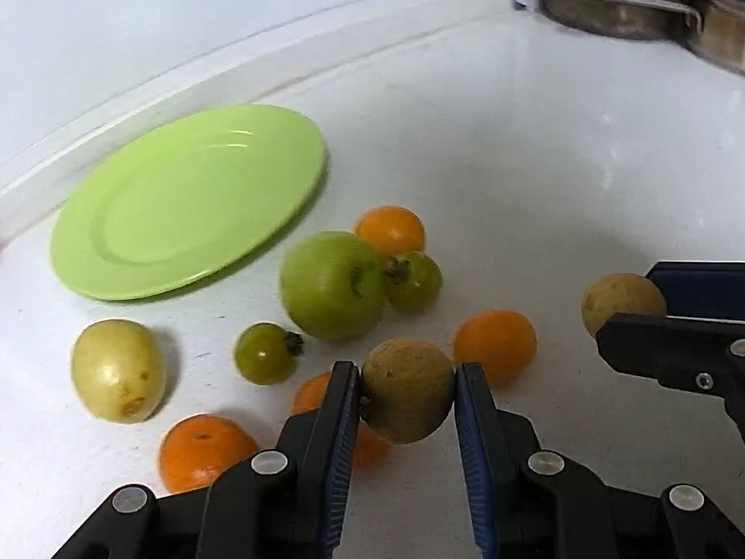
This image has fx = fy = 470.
> If air were blown at the plate at pixel column 184, row 201 from the outside inward toward the photo's middle, which way would the plate at pixel column 184, row 201 be pushed, left or right? Return JSON.
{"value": "right"}
> After exchanging the positions of the green apple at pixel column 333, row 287 and the small brown round fruit at pixel column 617, row 293, would the camera see the small brown round fruit at pixel column 617, row 293 as the nearer of the two? Return JSON.
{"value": "no"}
> Is `depth(the green apple) - depth(the small brown round fruit at pixel column 617, row 293)` positive or negative? Return JSON.
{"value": "positive"}
> To get the small brown round fruit at pixel column 617, row 293 out of the picture by the shortest sideways route, do I slide it left or right? Return JSON.
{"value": "right"}
> For a person standing opposite the camera and facing it, which side of the yellow-green fruit at pixel column 117, row 356 is the small brown round fruit at pixel column 617, row 293 on from their point of view, right or left? Return JSON.
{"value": "left"}
